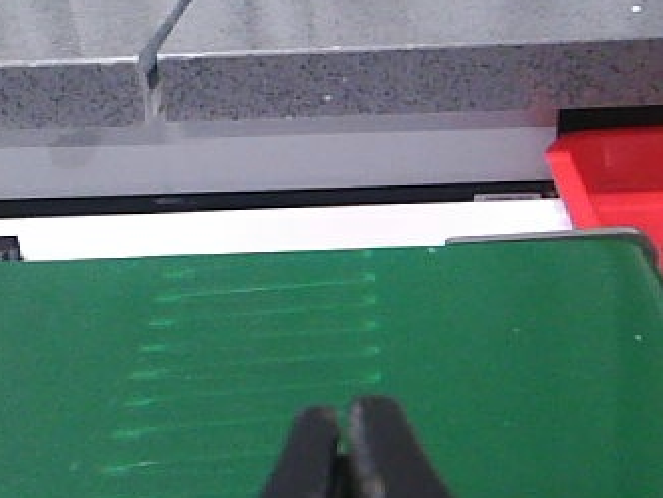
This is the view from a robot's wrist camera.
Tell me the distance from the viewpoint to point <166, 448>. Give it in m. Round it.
0.29 m.
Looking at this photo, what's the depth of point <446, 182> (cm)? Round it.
57 cm.
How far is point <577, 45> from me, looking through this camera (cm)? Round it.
51 cm.
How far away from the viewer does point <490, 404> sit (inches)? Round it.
12 in.
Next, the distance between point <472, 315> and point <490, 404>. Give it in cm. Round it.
5 cm.
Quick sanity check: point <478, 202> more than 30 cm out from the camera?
Yep.
